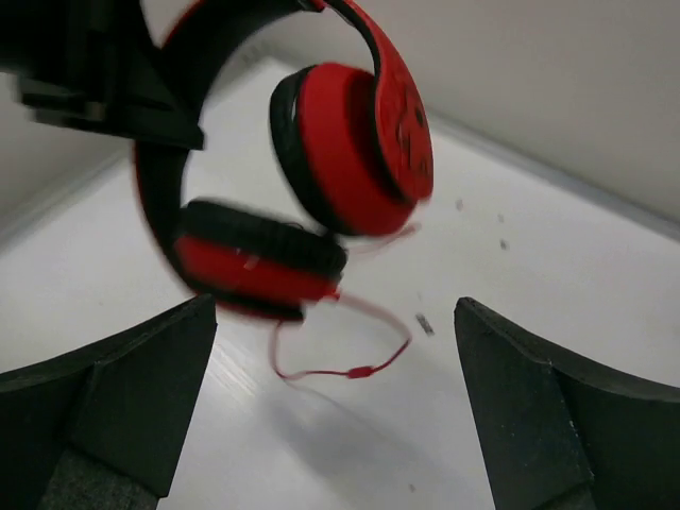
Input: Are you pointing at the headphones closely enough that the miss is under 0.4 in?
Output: nope
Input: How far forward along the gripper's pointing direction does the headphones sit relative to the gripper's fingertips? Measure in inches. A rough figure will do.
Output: 3
